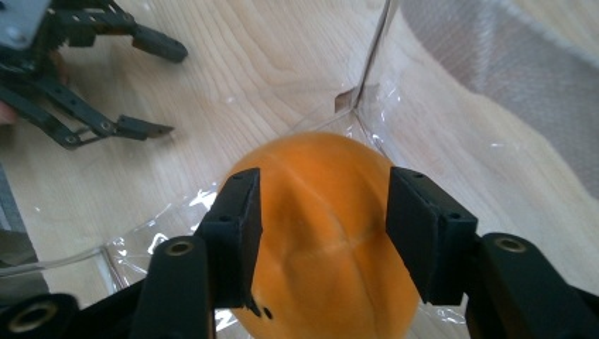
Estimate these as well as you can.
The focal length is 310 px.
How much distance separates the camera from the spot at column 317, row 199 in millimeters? Maybe 101 mm.
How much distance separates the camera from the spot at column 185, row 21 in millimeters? Maybe 276 mm.
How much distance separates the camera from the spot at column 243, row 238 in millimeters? Maybe 74 mm.
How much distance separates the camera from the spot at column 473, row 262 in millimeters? Maybe 71 mm.
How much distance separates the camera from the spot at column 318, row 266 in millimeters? Maybe 114 mm.
